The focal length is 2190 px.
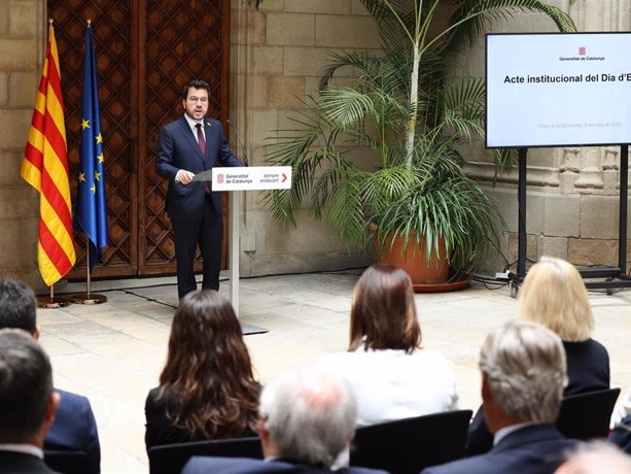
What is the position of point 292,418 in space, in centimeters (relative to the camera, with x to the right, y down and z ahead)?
(-5, 39, 468)

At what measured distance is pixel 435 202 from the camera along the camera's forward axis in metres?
17.6

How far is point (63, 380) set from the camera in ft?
39.8

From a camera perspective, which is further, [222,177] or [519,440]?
[222,177]

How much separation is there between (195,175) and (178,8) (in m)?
4.36

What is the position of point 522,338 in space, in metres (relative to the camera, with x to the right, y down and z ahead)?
(0.50, 0.24, 5.25)

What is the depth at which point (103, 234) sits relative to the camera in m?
16.6

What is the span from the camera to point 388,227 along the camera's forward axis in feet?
57.2

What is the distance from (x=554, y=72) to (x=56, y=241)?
3992 mm

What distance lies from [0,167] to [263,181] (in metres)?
3.59

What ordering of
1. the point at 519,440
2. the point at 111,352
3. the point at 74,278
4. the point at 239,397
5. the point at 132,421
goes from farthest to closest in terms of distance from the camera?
the point at 74,278 > the point at 111,352 > the point at 132,421 > the point at 239,397 > the point at 519,440

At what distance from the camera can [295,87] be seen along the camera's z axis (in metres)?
19.4

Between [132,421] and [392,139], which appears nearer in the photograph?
[132,421]

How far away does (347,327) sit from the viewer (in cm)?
1526

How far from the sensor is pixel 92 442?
21.5 feet

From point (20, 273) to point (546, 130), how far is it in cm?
423

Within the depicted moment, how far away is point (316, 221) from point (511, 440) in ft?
47.9

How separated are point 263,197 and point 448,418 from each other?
1266cm

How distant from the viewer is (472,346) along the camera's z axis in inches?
554

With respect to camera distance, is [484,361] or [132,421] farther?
[132,421]

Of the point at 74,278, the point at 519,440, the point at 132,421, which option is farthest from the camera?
the point at 74,278

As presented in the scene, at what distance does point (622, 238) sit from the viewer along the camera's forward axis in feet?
56.6

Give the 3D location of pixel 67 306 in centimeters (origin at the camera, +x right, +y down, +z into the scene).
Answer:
(-186, 52, 1643)
